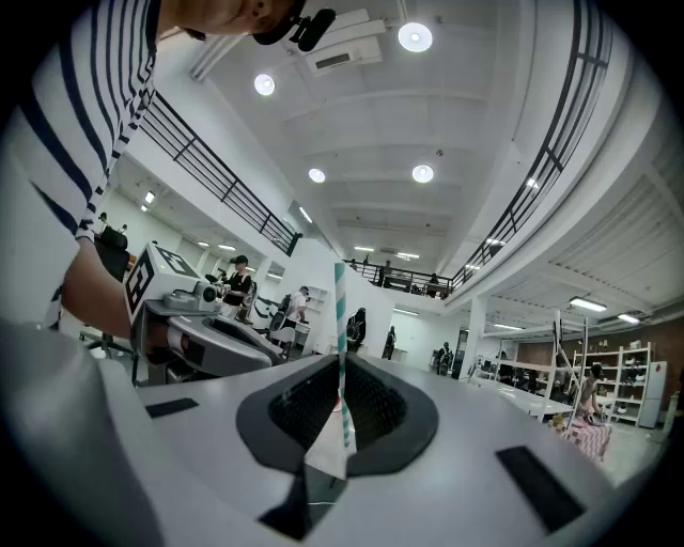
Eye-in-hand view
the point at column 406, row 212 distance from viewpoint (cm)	615.8
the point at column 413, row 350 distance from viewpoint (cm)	577.4
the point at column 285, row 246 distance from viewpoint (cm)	600.1
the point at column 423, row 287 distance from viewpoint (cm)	586.3
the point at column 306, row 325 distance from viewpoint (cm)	433.1
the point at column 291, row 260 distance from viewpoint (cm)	561.1
